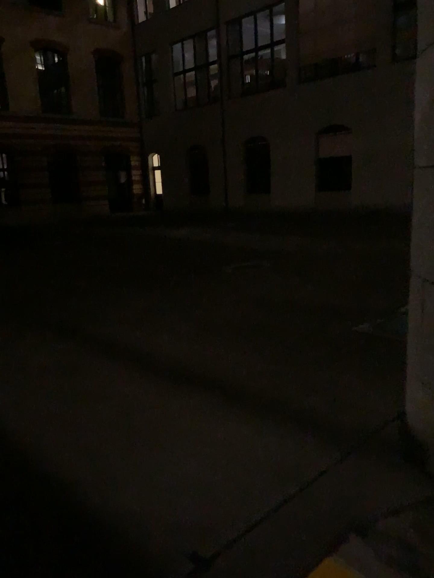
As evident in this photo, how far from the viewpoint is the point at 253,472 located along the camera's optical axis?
7.95 feet

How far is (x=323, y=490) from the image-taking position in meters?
2.24

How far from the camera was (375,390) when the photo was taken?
3219mm

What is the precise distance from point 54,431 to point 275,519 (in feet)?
5.23

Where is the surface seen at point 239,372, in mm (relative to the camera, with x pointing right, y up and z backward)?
(184, -703, -3760)

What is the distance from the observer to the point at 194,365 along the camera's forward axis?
3.98 meters

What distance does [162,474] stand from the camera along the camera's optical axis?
245 cm

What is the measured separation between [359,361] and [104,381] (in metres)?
2.00

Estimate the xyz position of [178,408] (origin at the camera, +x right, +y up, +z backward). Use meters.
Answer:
(-0.25, -0.84, -3.20)

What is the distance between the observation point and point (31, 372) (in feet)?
13.4

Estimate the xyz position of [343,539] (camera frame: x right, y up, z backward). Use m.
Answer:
(0.51, -1.03, -1.93)

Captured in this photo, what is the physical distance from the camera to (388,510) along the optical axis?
208cm

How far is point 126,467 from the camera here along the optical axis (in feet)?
8.36

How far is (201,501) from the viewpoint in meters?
2.22
